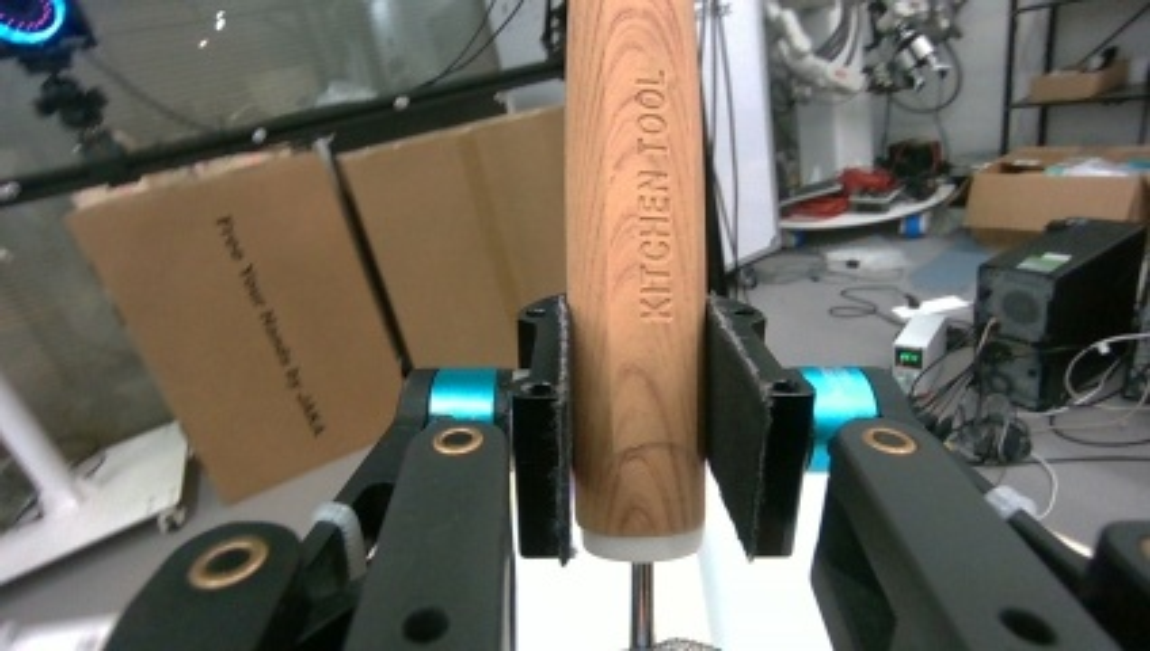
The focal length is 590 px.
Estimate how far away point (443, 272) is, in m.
1.918
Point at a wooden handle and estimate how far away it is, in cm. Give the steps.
Pixel: (636, 280)
Edges: (568, 280), (703, 280)
Size in pixels = 703 - 568 = 135 px
Real size ≈ 2.4 cm
Distance = focal length × real size / size in pixels = 590 × 2.4 / 135 = 10.5 cm
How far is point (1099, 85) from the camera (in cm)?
243.0
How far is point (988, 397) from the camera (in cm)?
146.9
